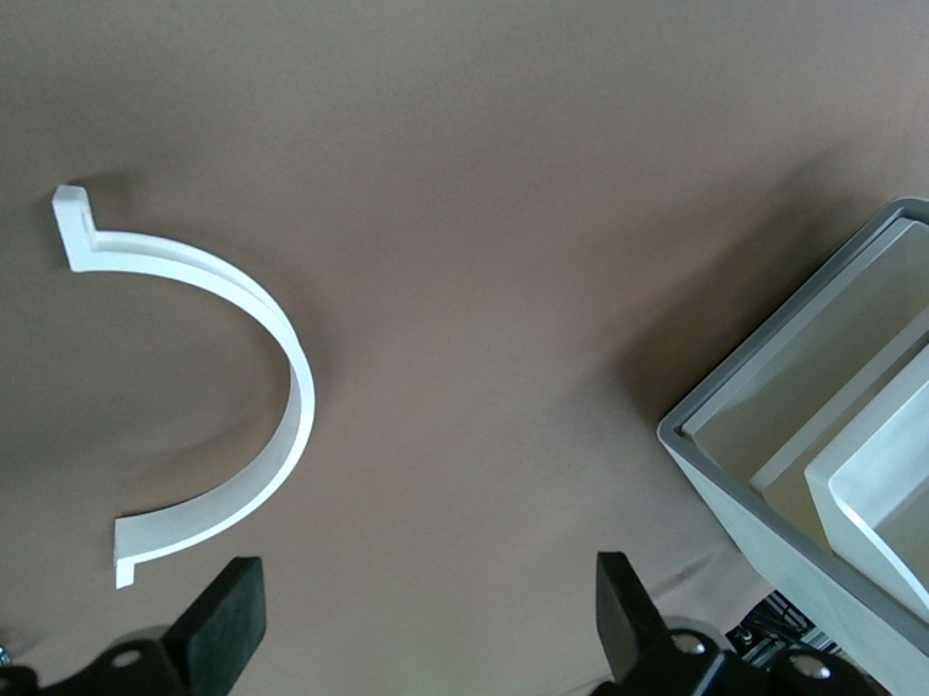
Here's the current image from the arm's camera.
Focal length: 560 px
Q: Project the fingertip-to-white C-shaped strip vector onto the approach axis: how long is it in centimeters? Use a full sentence.
A: The approach-axis offset between the TCP and the white C-shaped strip is 11.1 cm.
Q: The white C-shaped strip, left of the hand or right of it? Use a full sentence.
A: To reach the white C-shaped strip, the hand has to go left.
